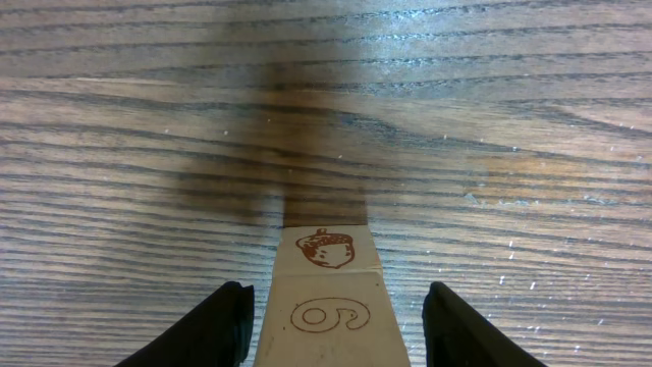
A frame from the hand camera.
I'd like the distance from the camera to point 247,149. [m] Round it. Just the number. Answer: 0.11
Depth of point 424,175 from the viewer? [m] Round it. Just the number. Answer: 0.11
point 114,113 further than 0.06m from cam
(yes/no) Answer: Yes
